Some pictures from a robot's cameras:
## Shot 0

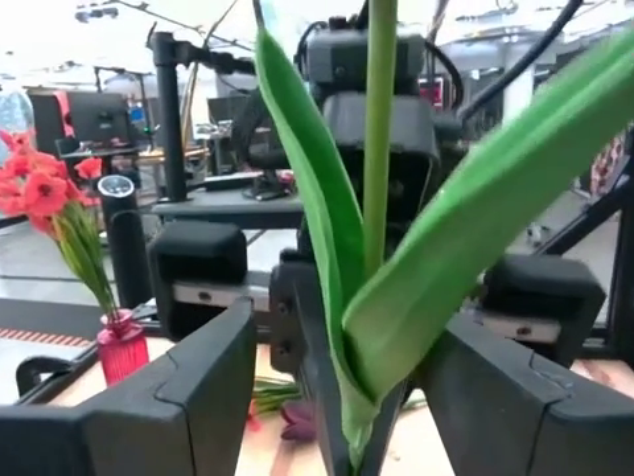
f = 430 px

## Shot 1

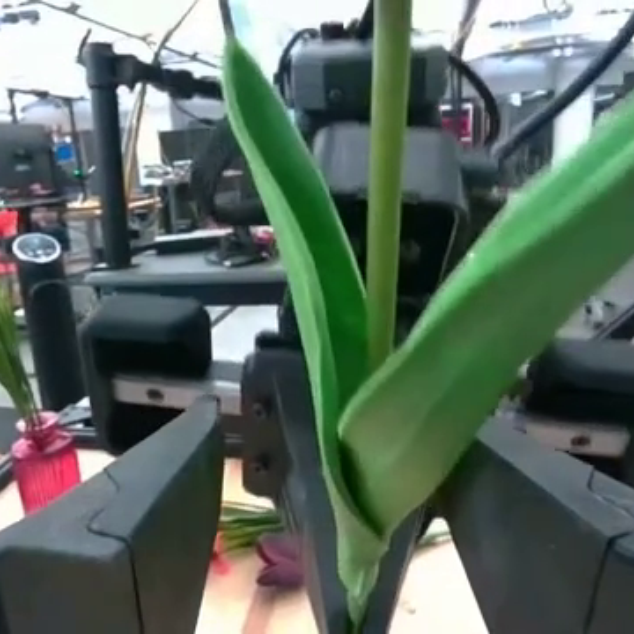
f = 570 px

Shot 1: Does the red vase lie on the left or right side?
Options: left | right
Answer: left
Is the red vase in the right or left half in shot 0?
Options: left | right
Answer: left
